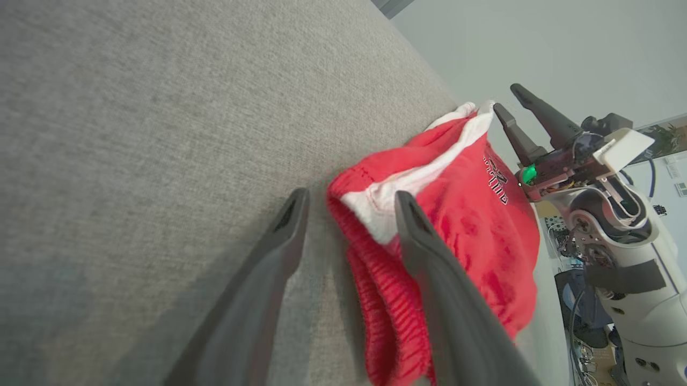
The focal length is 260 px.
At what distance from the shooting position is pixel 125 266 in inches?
2.50

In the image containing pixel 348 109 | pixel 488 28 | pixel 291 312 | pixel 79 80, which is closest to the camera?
pixel 79 80

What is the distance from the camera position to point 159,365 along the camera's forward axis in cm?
6.2

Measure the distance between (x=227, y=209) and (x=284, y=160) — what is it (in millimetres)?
32

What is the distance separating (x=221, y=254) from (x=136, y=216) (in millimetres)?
25

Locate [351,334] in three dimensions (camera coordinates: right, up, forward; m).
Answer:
(0.003, -0.064, 0.110)

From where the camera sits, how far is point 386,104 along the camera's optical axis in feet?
0.589

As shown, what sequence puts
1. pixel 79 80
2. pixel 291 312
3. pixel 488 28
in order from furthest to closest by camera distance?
pixel 488 28
pixel 291 312
pixel 79 80

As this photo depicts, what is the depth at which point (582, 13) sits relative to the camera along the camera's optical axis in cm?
51.3

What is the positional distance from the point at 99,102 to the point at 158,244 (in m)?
0.042

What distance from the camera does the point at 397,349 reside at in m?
0.097

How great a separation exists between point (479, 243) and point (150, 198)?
0.527ft

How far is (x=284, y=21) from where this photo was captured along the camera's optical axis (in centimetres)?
12.9

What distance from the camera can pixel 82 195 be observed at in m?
0.061

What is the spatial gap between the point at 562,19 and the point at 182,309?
2.591 ft

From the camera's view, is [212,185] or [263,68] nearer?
[212,185]

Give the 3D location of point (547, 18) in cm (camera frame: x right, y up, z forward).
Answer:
(43.3, 35.4, 53.1)

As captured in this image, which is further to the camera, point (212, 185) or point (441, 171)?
point (441, 171)

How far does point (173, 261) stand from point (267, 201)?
3.6 centimetres

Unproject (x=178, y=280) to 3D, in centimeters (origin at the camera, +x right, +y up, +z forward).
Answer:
(-4.5, -2.6, 7.0)

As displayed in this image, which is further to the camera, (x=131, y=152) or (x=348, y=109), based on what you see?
(x=348, y=109)

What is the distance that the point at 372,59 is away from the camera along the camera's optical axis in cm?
18.4

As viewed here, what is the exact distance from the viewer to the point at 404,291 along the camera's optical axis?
0.324ft
